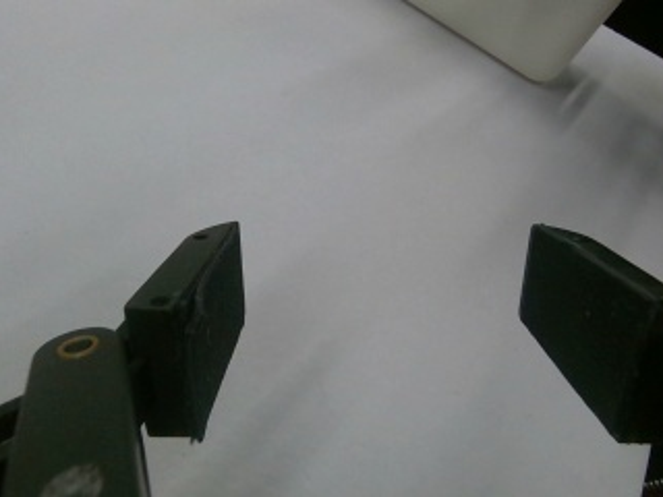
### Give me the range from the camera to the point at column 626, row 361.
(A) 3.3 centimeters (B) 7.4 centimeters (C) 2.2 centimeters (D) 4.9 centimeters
(B) 7.4 centimeters

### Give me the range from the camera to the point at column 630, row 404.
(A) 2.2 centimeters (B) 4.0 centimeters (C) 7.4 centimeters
(C) 7.4 centimeters

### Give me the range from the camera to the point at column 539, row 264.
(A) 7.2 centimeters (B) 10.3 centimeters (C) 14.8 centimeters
(B) 10.3 centimeters

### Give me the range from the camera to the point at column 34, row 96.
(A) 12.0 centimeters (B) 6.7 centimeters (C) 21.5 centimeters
(C) 21.5 centimeters

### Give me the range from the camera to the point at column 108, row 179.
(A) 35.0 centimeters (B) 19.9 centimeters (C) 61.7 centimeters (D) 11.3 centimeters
(B) 19.9 centimeters

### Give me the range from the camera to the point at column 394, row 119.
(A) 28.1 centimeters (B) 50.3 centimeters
(A) 28.1 centimeters

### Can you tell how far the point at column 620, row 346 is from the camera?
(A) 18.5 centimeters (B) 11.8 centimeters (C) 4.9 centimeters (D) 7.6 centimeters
(D) 7.6 centimeters

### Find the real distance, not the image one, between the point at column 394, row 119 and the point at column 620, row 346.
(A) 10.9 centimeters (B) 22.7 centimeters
(B) 22.7 centimeters

